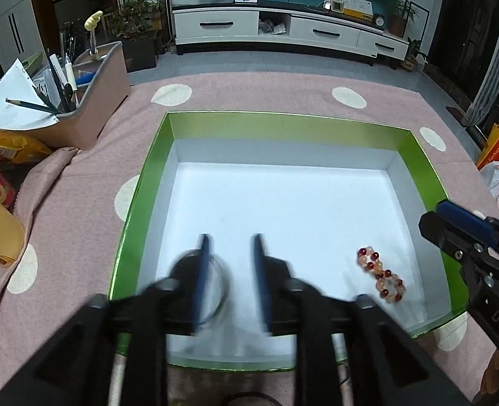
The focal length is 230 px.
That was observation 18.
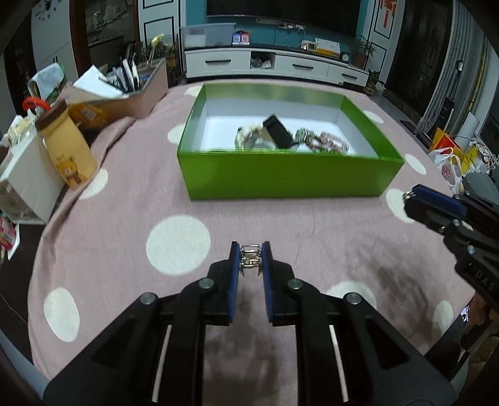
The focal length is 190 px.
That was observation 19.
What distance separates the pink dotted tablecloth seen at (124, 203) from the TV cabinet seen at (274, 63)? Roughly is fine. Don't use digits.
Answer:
One hundred eighty-six centimetres.
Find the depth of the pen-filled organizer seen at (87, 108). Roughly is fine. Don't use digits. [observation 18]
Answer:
Twenty-three centimetres.
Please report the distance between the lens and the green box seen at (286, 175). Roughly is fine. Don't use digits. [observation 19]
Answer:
Twenty centimetres.
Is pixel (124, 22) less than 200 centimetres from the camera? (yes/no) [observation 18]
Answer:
Yes.
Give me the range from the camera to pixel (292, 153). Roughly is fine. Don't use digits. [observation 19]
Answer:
Seventeen centimetres.
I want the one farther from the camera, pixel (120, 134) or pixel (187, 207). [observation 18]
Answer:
Pixel (120, 134).
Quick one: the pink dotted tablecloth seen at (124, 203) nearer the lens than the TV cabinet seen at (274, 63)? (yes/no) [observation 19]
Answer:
Yes.
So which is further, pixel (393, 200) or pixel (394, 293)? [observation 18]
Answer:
Pixel (393, 200).
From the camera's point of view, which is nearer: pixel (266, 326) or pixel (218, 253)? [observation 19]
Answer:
Pixel (266, 326).
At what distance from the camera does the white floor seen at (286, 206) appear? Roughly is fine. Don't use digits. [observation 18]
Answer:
Twenty-three centimetres.
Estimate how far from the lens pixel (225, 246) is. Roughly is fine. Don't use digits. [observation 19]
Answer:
Nineteen centimetres.
